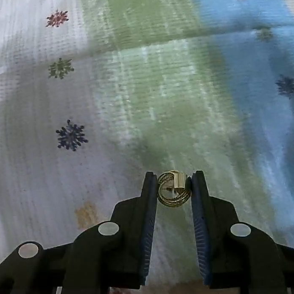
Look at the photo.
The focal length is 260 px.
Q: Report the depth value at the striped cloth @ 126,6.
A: 0.217 metres.
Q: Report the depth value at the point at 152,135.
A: 0.193 metres.
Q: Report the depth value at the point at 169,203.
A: 0.120 metres.
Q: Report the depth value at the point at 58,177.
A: 0.178 metres.
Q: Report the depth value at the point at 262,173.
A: 0.192 metres.
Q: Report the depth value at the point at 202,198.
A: 0.098 metres.
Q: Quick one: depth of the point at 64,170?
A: 0.180 metres.
